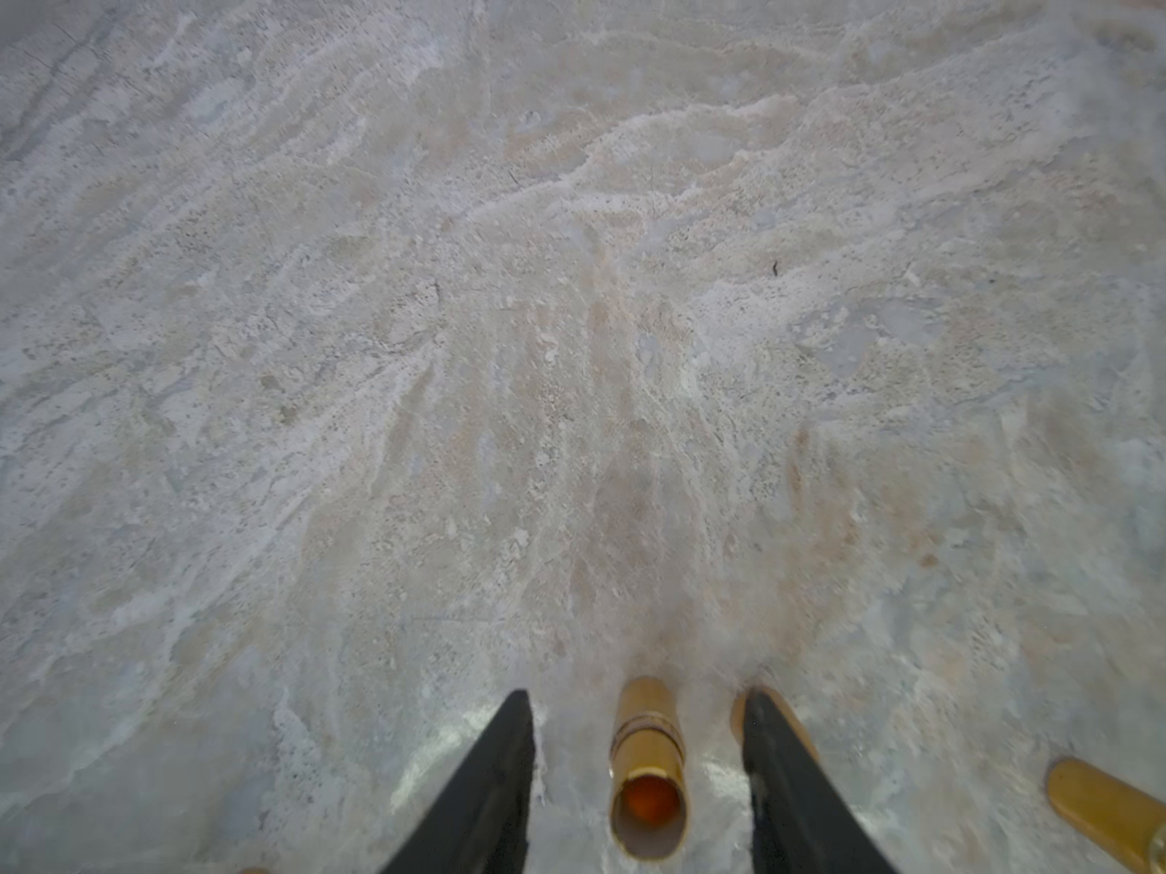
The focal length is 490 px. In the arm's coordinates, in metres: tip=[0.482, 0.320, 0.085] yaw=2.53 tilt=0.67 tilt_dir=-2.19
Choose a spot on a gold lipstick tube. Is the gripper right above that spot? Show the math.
Gold lipstick tube: at (648, 771)
Going straight down, the gripper lands at: (646, 649)
Gap right in the picture ≈ 0.000 m
Gap up in the picture ≈ -0.012 m
Picture right, in the arm's axes = (cos(yaw), sin(yaw)) = (cos(2.53), sin(2.53)) = (-0.819, 0.574)
Picture up, in the arm's axes = (-sin(yaw), cos(yaw)) = (-0.574, -0.819)
Move = gap right × picture right + gap up × picture up = 0.000 × (-0.819, 0.574) + (-0.012) × (-0.574, -0.819) = (0.007, 0.010) m
New position = tip + move = (0.482, 0.320) + (0.007, 0.010) = (0.489, 0.330) m
Length of the move = √(0.007² + 0.010²) = 0.012 m
Lined up (within 0.02 m)? 0.012 < 0.02, so yes
